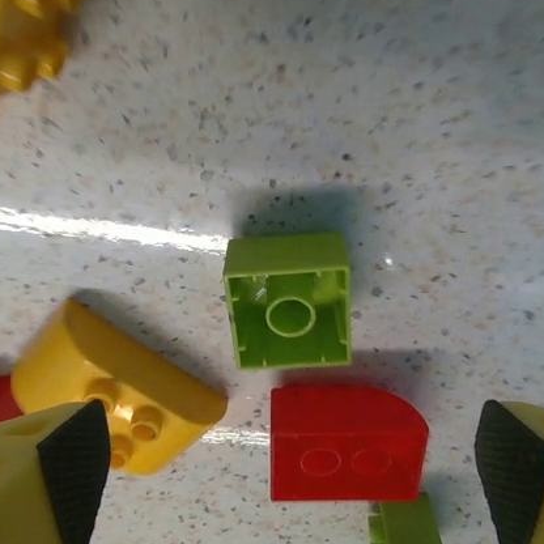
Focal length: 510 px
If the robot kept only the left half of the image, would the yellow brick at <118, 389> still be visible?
Yes.

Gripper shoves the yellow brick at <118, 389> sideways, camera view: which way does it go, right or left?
Left.

